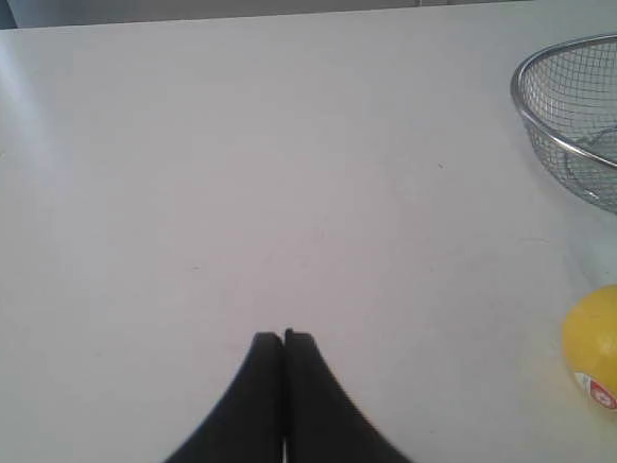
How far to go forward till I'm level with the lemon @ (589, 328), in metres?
0.105
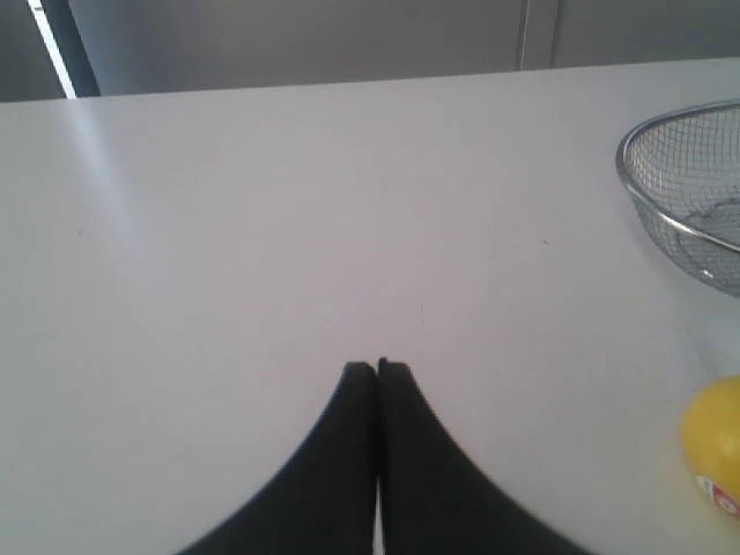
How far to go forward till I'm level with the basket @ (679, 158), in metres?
0.329
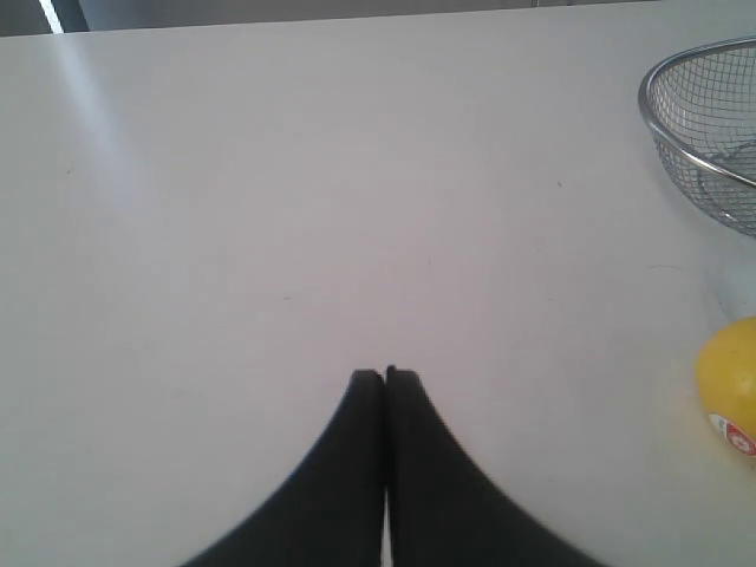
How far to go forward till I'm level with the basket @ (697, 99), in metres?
0.324
